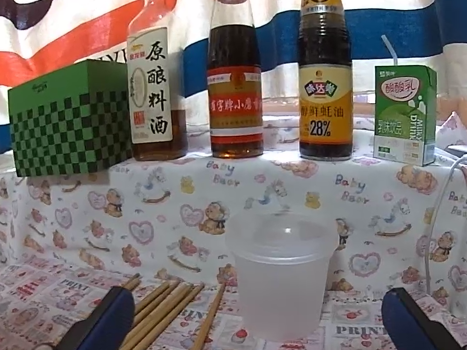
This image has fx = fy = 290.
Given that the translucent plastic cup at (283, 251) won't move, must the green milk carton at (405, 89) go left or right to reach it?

left

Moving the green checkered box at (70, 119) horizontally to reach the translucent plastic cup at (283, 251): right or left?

right

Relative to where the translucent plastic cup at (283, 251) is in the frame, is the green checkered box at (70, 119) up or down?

up

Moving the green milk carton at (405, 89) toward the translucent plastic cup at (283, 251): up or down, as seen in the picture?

down

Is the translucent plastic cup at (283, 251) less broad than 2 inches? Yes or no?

no

